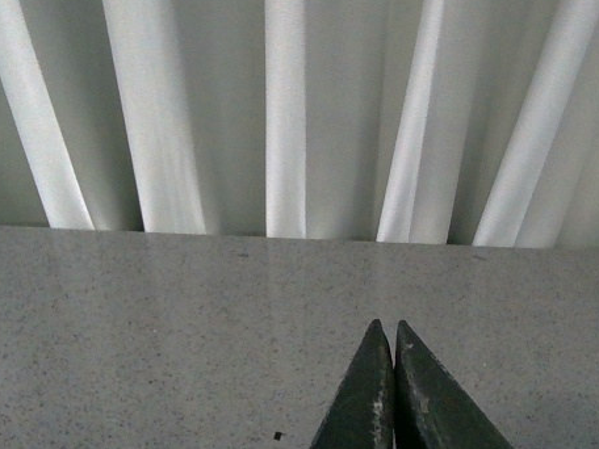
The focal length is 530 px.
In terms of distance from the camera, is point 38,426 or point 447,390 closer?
point 447,390

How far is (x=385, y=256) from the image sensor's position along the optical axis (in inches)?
24.25

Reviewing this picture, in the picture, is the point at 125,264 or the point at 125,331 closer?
the point at 125,331

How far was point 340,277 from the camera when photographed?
0.581 metres

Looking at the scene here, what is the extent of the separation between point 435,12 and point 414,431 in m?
0.465

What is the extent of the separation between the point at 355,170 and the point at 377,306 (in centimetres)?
16.7

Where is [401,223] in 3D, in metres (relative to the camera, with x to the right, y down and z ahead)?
(0.122, -0.001, 0.625)

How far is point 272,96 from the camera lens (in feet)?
1.789

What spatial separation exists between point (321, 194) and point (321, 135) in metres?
0.077

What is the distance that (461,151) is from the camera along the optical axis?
0.565 m

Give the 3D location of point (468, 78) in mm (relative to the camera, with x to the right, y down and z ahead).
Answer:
(169, -147, 517)

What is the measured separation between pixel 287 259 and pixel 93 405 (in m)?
0.258

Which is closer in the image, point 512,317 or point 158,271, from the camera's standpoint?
point 512,317

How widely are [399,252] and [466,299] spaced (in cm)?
10.6

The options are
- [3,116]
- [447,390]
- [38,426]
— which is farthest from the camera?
[3,116]

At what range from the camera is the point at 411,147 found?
555mm

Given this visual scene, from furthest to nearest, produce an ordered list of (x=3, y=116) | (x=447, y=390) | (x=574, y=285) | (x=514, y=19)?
1. (x=3, y=116)
2. (x=574, y=285)
3. (x=514, y=19)
4. (x=447, y=390)

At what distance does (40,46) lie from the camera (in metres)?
0.529

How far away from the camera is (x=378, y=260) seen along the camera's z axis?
608 mm

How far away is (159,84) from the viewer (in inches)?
21.42

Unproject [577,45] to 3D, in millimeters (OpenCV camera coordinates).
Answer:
(256, -166, 468)

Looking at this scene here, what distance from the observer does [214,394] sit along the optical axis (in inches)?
17.43

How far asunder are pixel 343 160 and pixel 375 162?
4.1cm
